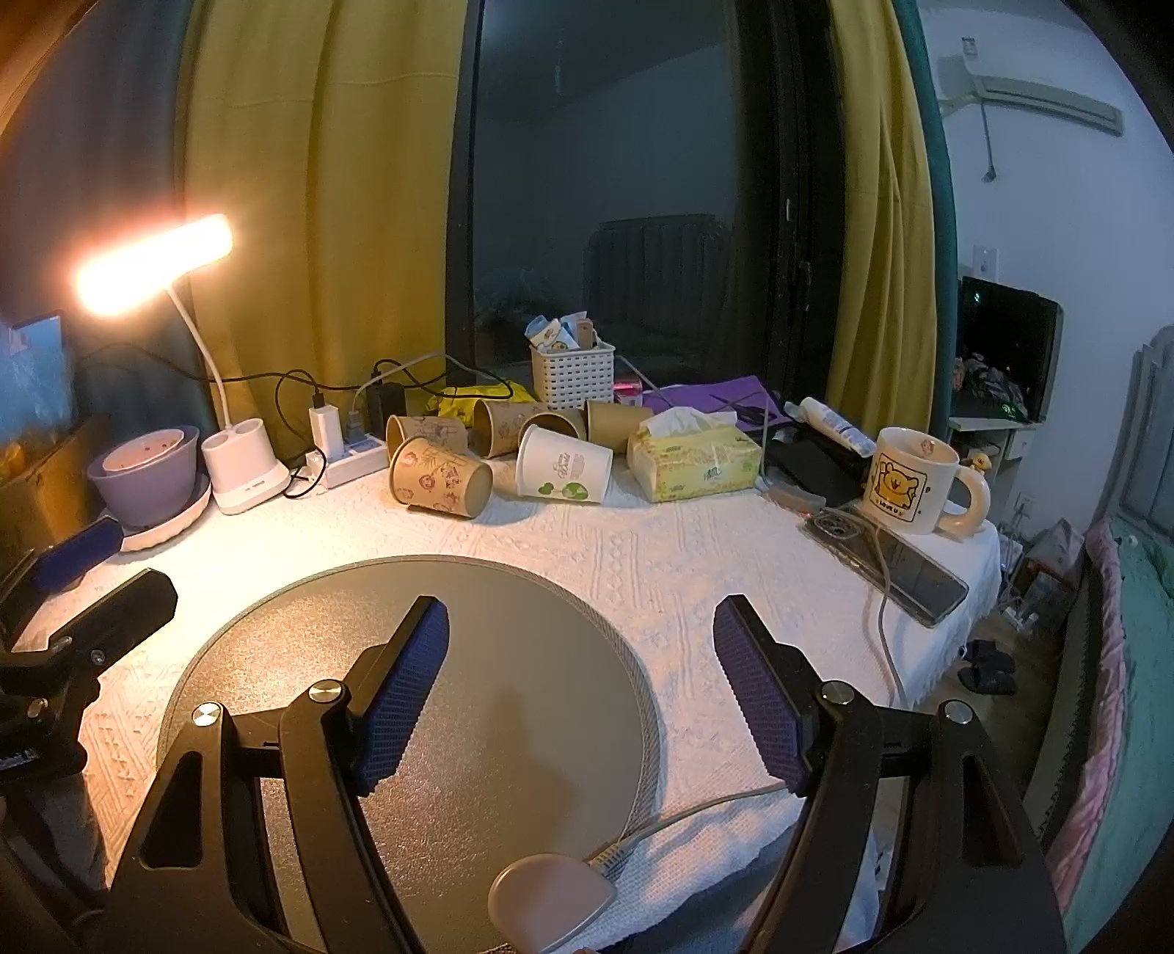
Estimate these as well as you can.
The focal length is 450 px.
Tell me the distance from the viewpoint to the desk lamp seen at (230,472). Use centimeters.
It's about 42.0 cm away.

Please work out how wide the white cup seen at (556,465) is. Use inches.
Around 2.4 in across.

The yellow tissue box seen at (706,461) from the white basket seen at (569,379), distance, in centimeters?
Roughly 23.1 cm.

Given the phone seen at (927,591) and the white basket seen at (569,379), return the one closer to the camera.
It's the phone.

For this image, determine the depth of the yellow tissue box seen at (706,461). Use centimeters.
The depth is 43.3 cm.

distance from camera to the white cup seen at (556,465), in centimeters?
The camera is 41.9 cm from the white cup seen at (556,465).

